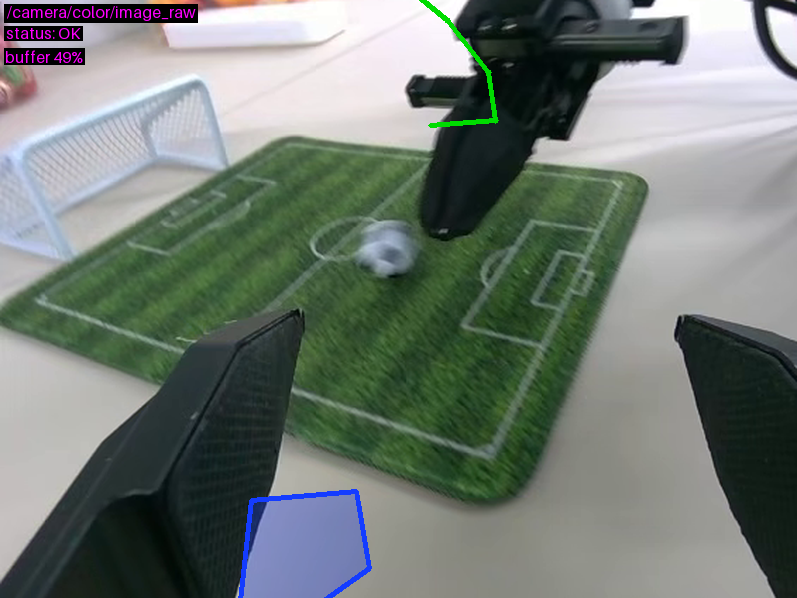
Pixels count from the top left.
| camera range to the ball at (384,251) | 8.8 inches. |
